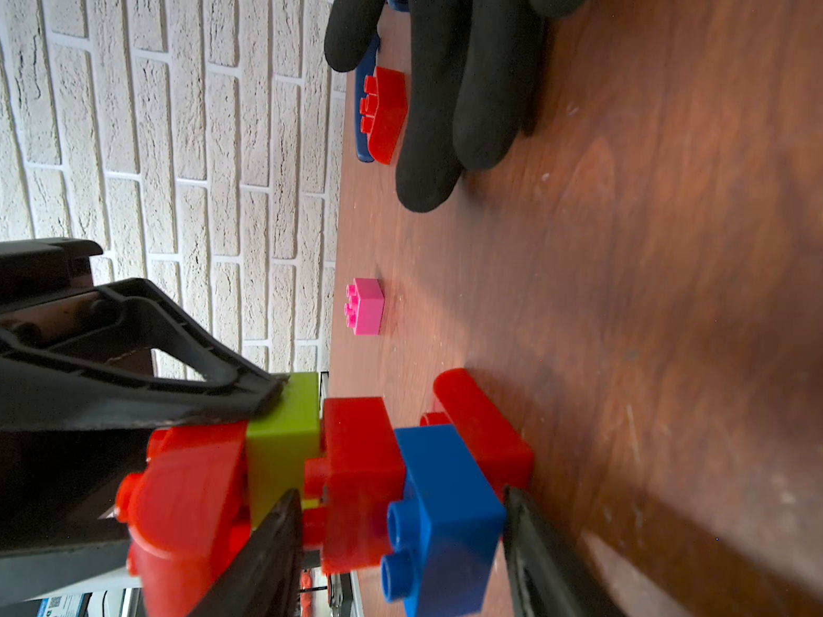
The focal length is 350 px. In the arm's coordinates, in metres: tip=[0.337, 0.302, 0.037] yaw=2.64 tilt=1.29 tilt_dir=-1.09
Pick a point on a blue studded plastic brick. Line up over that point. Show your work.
Blue studded plastic brick: pixel (445, 523)
Spot straight below the gripper: (409, 510)
Error right in the picture ≈ 0.022 m
Error up in the picture ≈ 0.006 m, ignoring height (the point only appears below the landing spot because of the viewpoint)
Picture right, in the arm's axes = (cos(yaw), sin(yaw)) = (cos(2.64), sin(2.64)) = (-0.877, 0.481)
Picture up, in the arm's axes = (-sin(yaw), cos(yaw)) = (-0.481, -0.877)
Move = error right · picture right + error up · picture up = 0.022 · (-0.877, 0.481) + 0.006 · (-0.481, -0.877) = (-0.022, 0.005) m
New position = tip + move = (0.337, 0.302) + (-0.022, 0.005) = (0.315, 0.307) m
Distance to move = √((-0.022)² + 0.005²) = 0.023 m
Lined up before the move (within 0.02 m)? 0.023 ≥ 0.02, so no
